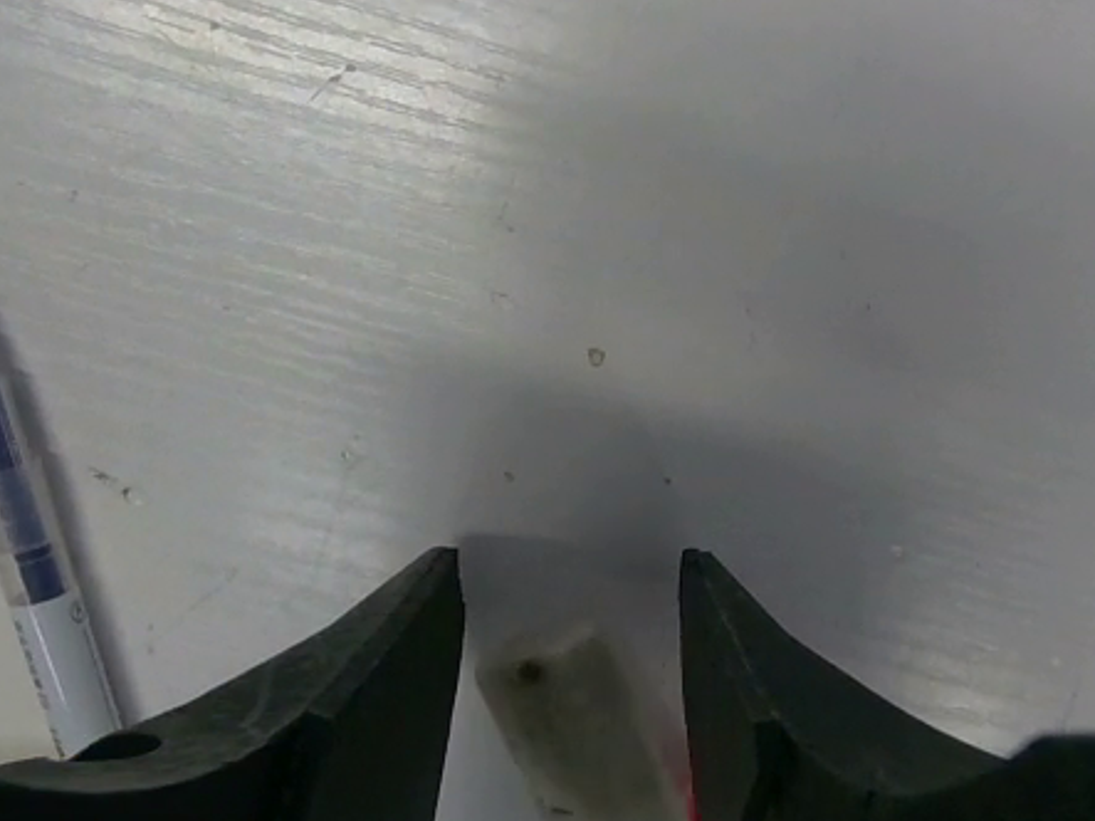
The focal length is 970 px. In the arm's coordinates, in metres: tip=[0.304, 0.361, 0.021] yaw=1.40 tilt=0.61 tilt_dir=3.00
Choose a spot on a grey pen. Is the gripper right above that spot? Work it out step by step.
Grey pen: pixel (21, 545)
Spot straight below the gripper: (568, 567)
Gap right in the image ≈ -0.082 m
Gap up in the image ≈ 0.005 m
Image right, in the arm's axes = (cos(yaw), sin(yaw)) = (cos(1.40), sin(1.40)) = (0.170, 0.985)
Image up, in the arm's axes = (-sin(yaw), cos(yaw)) = (-0.985, 0.170)
Move = gap right × image right + gap up × image up = -0.082 × (0.170, 0.985) + 0.005 × (-0.985, 0.170) = (-0.019, -0.080) m
Target = tip + move = (0.304, 0.361) + (-0.019, -0.080) = (0.285, 0.281) m
Length of the move = √((-0.019)² + (-0.080)²) = 0.082 m
Lined up (within 0.02 m)? 0.082 ≥ 0.02, so no
